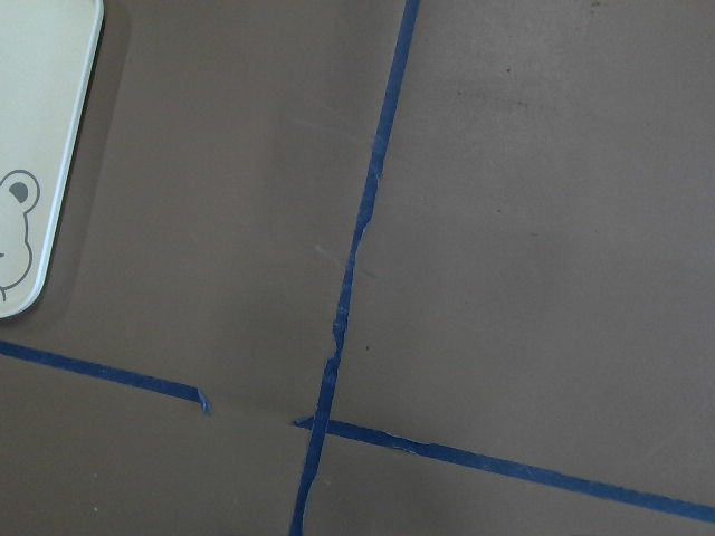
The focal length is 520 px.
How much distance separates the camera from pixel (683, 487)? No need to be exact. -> Approximately 330 mm
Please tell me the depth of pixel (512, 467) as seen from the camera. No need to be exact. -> Approximately 342 mm
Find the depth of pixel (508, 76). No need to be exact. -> Approximately 365 mm
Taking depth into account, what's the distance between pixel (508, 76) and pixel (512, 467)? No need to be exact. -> Approximately 268 mm
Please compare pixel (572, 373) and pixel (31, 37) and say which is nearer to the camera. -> Pixel (572, 373)
